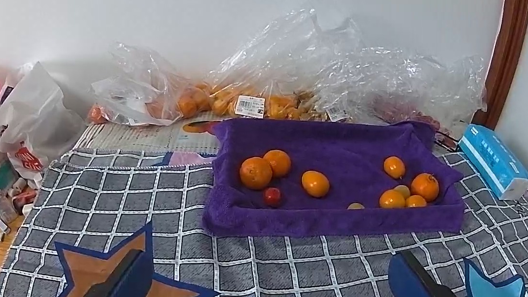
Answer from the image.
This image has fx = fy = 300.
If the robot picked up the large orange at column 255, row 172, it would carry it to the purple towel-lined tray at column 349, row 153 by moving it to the right in the frame.
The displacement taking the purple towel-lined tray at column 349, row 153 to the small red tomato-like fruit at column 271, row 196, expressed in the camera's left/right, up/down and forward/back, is 0.125 metres to the left, 0.059 metres down and 0.108 metres back.
